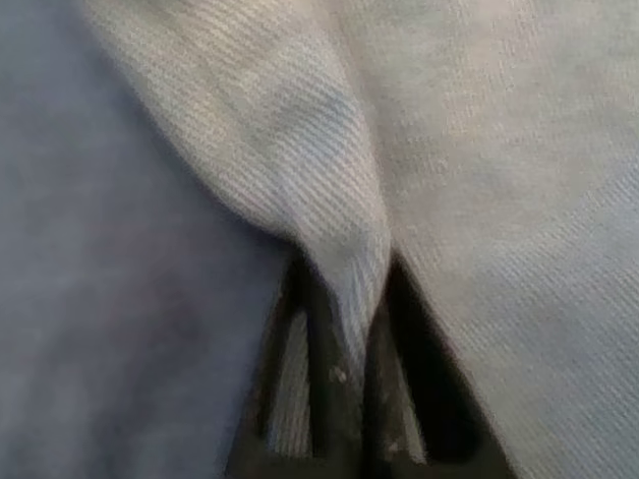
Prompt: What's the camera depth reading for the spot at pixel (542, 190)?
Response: 5.7 inches

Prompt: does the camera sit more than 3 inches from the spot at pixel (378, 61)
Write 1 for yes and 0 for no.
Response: 1

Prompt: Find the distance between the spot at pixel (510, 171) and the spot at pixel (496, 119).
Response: 0.5 inches

